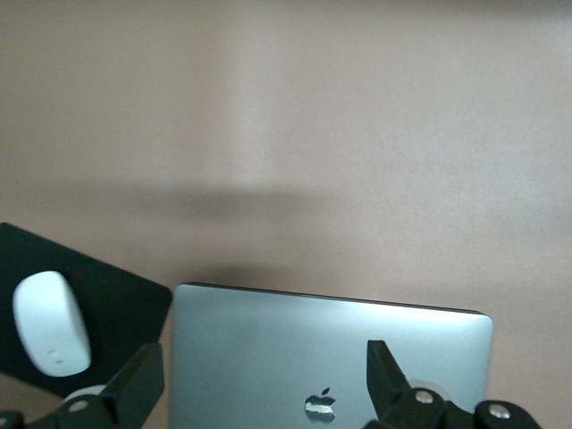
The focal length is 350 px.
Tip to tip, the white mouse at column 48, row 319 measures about 0.110 m.
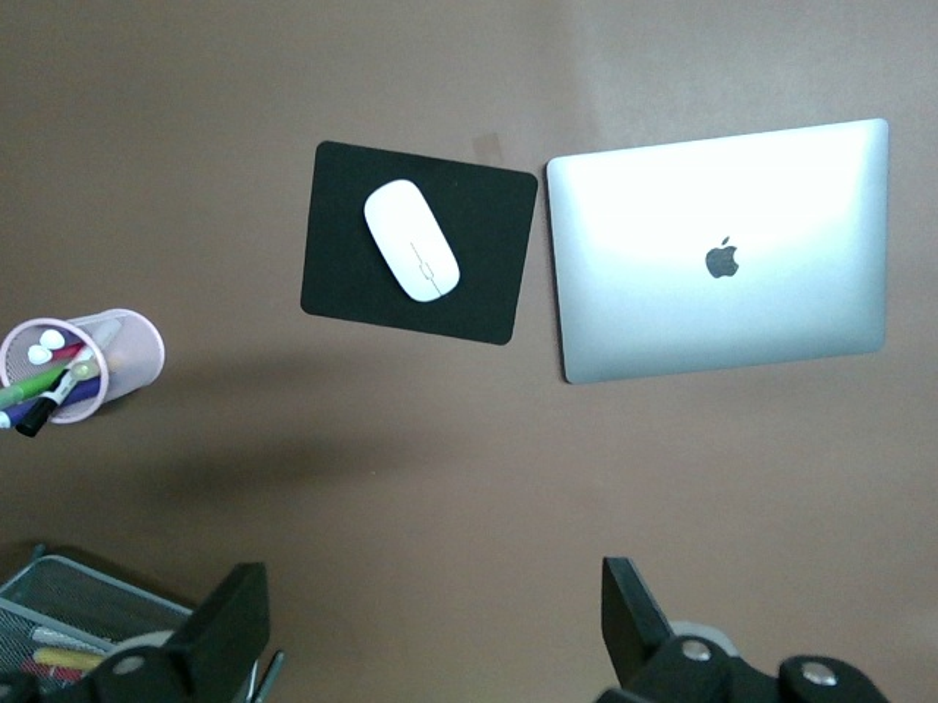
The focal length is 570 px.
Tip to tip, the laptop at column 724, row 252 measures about 0.302 m.
